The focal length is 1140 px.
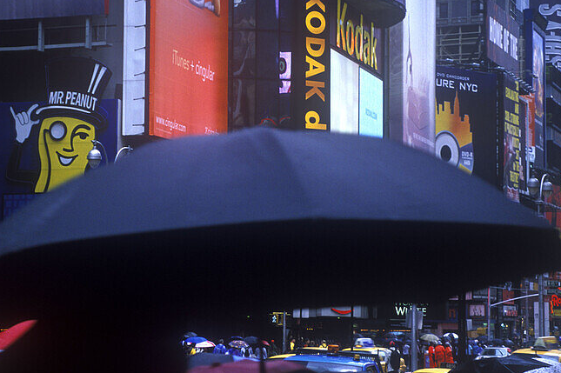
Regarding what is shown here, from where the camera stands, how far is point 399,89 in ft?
250

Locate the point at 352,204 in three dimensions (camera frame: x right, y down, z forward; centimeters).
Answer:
(17, 4, 272)

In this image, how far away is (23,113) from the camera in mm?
48302

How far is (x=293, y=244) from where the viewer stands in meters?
3.22

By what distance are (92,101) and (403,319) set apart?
34426 millimetres

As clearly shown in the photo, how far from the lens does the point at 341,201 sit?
8.88 feet

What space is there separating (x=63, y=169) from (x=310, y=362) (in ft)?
97.4

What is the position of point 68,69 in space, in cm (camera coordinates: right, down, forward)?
(-904, -500, 4820)

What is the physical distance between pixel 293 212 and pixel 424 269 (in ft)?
3.03

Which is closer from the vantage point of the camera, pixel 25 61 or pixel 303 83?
pixel 25 61

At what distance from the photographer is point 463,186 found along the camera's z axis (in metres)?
3.00

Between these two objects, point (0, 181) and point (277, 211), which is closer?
point (277, 211)

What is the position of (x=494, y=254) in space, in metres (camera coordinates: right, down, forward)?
(0.61, 0.19, 3.30)

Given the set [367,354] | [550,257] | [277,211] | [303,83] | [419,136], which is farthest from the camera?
[419,136]

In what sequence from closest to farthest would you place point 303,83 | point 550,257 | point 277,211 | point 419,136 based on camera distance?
point 277,211 < point 550,257 < point 303,83 < point 419,136

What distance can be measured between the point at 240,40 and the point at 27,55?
55.3ft

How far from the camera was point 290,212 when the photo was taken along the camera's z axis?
264 cm

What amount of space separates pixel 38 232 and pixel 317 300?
1037 millimetres

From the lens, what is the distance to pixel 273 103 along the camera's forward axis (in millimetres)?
63142

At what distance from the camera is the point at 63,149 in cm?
4770

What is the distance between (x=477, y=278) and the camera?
3.54 metres

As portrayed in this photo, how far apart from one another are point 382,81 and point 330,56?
10.6m

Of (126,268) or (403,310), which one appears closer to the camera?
(126,268)
